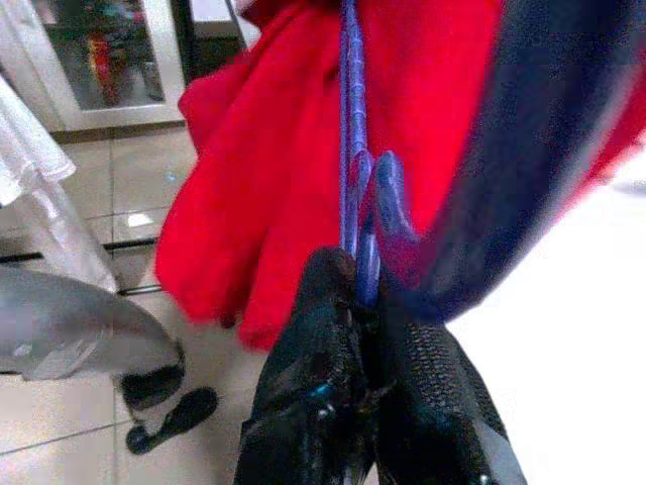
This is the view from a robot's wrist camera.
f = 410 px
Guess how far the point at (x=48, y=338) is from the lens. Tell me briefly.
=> Roughly 37.9cm from the viewpoint.
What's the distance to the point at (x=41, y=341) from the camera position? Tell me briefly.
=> Looks like 37.2cm.
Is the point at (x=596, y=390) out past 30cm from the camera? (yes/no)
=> no
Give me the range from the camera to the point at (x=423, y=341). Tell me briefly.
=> Roughly 6.3cm.
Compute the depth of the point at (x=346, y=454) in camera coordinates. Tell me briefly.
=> About 5.6cm from the camera.
